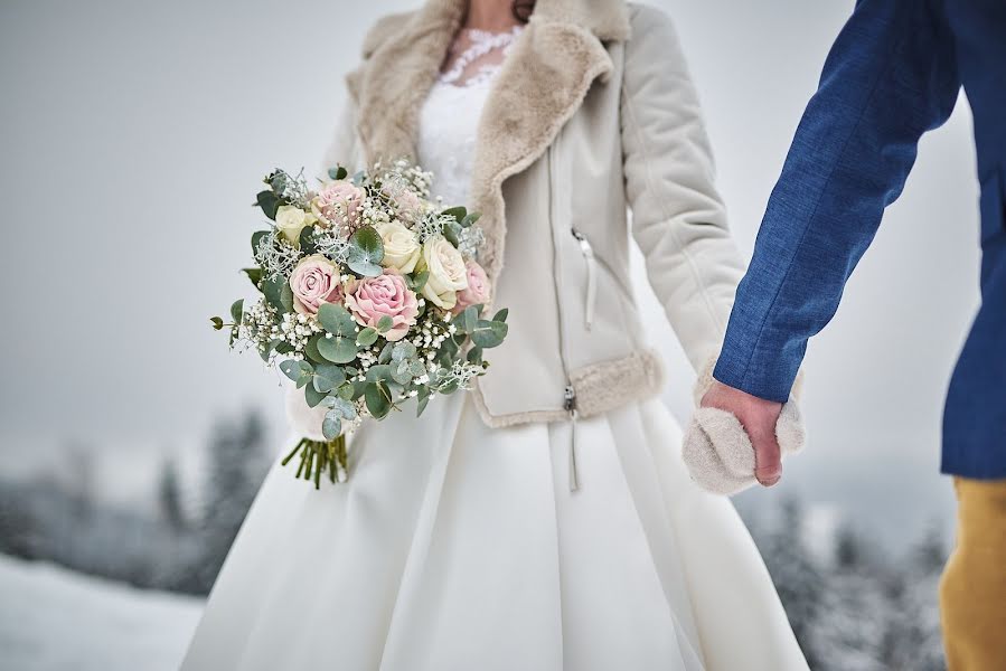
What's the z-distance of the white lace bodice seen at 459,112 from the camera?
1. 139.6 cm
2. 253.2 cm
1.
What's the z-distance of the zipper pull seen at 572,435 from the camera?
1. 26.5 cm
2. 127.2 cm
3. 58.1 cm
2.
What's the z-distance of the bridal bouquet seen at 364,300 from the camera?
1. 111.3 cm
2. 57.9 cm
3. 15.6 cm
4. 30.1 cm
1.
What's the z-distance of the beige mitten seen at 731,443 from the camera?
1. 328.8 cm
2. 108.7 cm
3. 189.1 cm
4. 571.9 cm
2.
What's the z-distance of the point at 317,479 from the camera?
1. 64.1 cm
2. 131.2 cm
2.
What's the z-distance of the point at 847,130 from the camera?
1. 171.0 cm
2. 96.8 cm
2.
